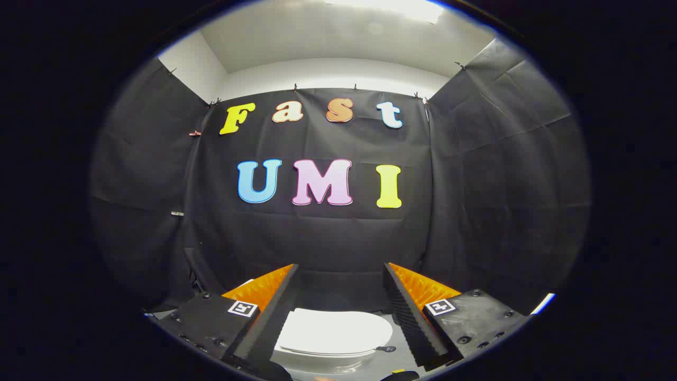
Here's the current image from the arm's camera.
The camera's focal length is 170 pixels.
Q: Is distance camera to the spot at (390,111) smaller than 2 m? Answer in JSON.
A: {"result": true}
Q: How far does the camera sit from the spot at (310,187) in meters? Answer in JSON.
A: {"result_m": 1.005}
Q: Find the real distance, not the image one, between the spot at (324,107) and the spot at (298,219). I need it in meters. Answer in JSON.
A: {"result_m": 0.979}
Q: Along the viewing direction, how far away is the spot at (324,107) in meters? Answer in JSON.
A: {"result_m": 1.175}
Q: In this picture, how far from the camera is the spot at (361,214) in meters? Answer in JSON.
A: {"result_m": 1.006}
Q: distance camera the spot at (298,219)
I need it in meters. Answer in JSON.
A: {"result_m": 0.964}
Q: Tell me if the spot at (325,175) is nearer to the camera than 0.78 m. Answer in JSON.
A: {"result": false}
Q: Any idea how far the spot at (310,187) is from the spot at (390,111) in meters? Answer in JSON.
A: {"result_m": 0.964}
